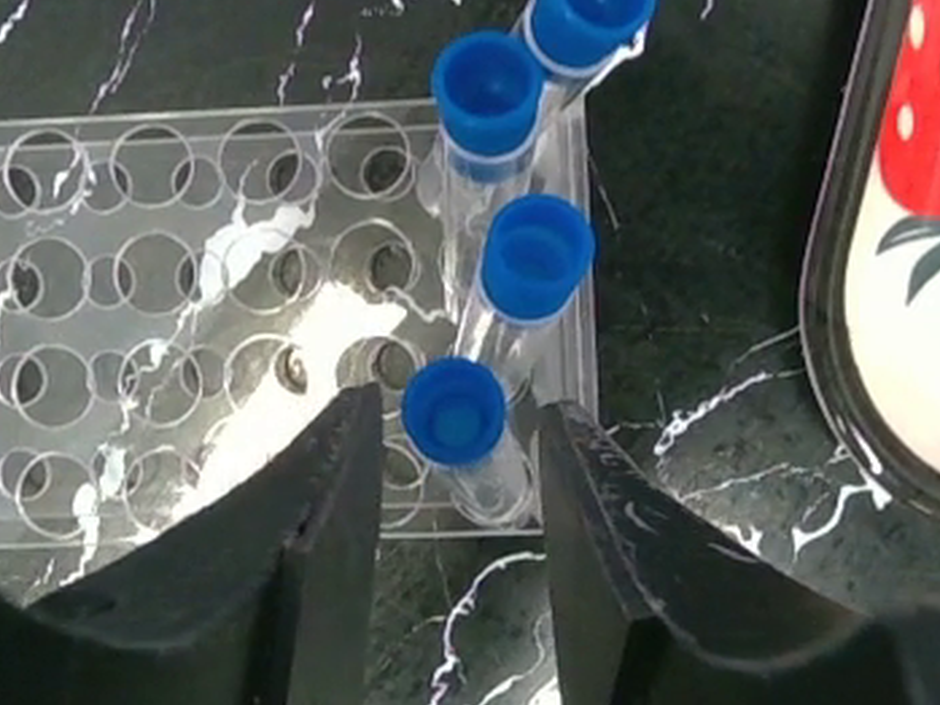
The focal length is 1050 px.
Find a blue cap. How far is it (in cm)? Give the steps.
Position in the image: (456, 402)
Endpoints: (453, 359), (453, 466)
Size in the image = 466 - 359 = 107 px
Actual size ≈ 1.4 cm
Depth = focal length · actual size / size in the image = 1050 · 1.4 / 107 = 13.7 cm
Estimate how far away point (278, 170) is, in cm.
21.2
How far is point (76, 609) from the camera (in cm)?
7.3
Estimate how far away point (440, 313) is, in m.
0.210
